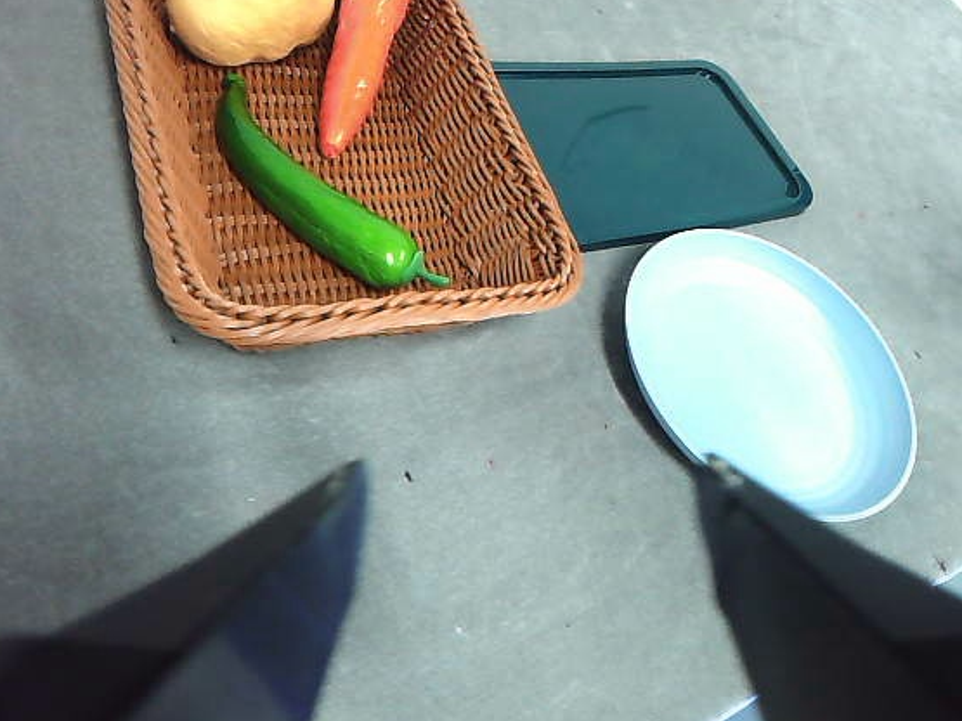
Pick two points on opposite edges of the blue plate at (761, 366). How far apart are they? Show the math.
True size ≈ 19.3 cm
Edge pixels: (626, 301), (916, 438)
Size in the image = √((916 - 626)² + (438 - 301)²) = 321 px
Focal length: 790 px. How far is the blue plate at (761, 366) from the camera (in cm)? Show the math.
Depth = focal length · true size / size in the image = 790 · 19.3 / 321 = 47.5 cm
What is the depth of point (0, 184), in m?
0.358
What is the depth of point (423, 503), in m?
0.356
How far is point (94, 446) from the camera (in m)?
0.315
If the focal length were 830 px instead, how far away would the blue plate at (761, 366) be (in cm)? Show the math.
Depth = focal length · true size / size in the image = 830 · 19.3 / 321 = 49.9 cm
